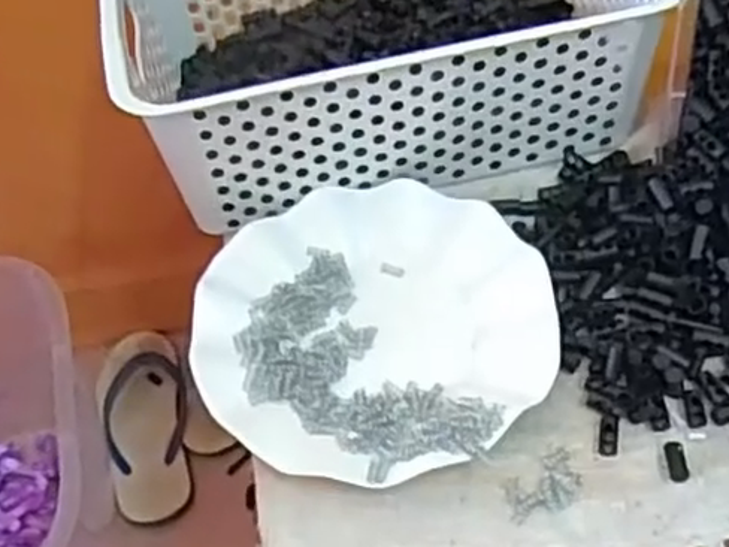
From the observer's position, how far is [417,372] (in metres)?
0.492

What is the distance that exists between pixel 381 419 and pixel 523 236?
0.143 metres

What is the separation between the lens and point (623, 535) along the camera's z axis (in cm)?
43.3

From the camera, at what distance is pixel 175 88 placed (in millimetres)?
653

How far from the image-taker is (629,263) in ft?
1.651

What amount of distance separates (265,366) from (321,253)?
0.081 m

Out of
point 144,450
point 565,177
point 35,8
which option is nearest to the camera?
point 565,177

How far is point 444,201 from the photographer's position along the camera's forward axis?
54.4 centimetres

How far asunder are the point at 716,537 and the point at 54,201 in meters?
0.743

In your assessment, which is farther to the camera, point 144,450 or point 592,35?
point 144,450

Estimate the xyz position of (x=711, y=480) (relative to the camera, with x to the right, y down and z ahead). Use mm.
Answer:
(160, 95, 445)

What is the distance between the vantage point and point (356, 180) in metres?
0.551

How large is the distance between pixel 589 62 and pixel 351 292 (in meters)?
0.178

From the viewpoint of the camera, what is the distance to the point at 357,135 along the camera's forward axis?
20.57 inches

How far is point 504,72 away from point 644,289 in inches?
5.32

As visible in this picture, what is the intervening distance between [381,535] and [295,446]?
58 mm

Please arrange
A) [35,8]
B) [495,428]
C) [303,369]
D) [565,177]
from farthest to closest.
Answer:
1. [35,8]
2. [565,177]
3. [303,369]
4. [495,428]

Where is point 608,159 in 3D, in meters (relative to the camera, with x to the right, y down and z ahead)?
(0.142, -0.066, 0.560)

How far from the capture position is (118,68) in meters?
0.502

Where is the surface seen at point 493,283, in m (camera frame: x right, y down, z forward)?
(0.069, 0.005, 0.512)

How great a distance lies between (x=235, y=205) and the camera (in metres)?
0.548

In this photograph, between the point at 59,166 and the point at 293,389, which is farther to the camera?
the point at 59,166

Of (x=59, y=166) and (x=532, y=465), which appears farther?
(x=59, y=166)
